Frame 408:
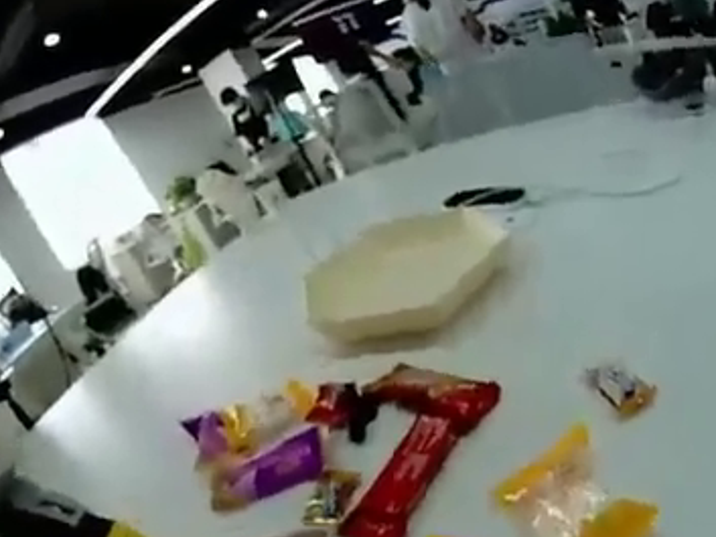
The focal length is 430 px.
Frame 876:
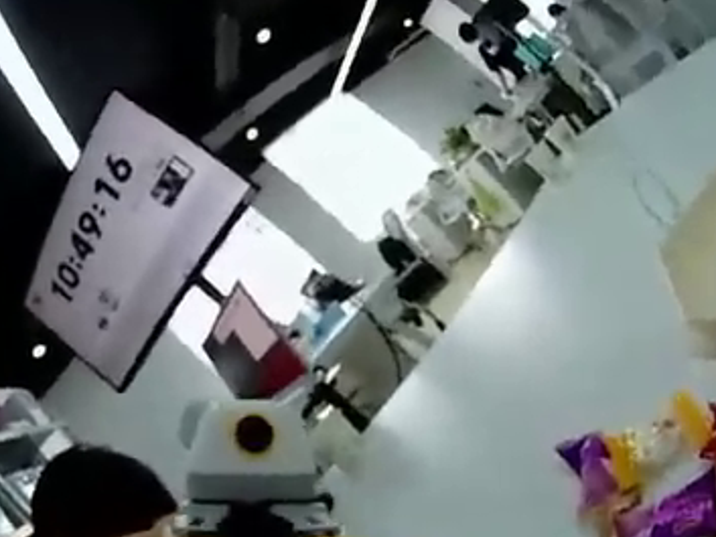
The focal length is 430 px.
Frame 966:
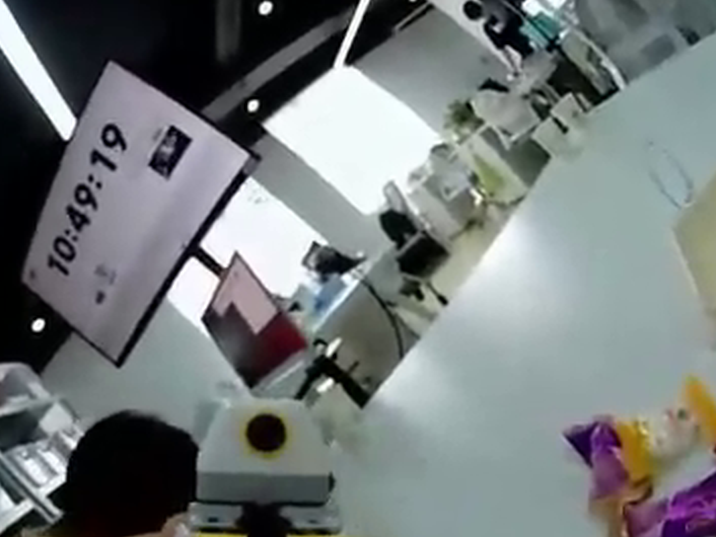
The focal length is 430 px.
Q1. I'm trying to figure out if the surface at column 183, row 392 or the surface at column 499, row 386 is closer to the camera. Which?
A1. the surface at column 499, row 386

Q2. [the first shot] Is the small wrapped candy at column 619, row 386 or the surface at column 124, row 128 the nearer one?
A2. the small wrapped candy at column 619, row 386

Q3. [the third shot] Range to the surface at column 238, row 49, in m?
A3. ~3.73 m

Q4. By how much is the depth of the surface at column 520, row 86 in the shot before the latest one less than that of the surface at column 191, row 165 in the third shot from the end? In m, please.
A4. 1.68 m

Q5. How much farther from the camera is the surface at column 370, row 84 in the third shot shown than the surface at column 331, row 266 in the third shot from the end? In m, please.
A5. 4.70 m

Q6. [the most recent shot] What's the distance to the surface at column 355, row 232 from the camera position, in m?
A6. ~4.86 m

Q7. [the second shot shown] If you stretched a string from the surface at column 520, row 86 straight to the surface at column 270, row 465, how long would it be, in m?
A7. ~4.30 m

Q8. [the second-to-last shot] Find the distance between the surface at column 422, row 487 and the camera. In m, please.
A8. ~0.41 m

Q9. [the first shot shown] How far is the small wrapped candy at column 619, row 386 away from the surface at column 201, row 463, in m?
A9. ~0.28 m

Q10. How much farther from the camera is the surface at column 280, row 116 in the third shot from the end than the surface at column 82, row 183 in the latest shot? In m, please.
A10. 3.19 m

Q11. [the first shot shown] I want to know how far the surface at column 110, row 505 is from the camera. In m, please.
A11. ~0.28 m

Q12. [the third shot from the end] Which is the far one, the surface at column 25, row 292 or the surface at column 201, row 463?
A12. the surface at column 25, row 292

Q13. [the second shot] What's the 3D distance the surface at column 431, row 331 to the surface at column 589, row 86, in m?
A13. ~2.75 m

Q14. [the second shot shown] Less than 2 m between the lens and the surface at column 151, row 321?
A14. yes

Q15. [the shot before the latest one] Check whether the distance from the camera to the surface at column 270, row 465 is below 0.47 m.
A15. yes

